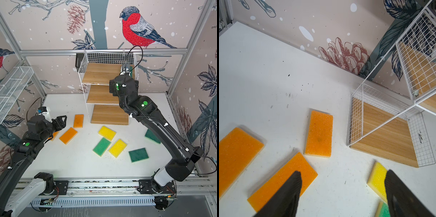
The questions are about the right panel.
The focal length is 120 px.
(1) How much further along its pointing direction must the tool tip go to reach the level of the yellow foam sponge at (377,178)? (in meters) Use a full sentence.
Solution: Counting only the direction the gripper points, the yellow foam sponge at (377,178) is ahead of the jaw tips by 0.163 m.
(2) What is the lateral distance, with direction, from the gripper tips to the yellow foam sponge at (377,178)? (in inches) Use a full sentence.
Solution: To line the gripper up with the yellow foam sponge at (377,178), it needs to move 4.0 in right.
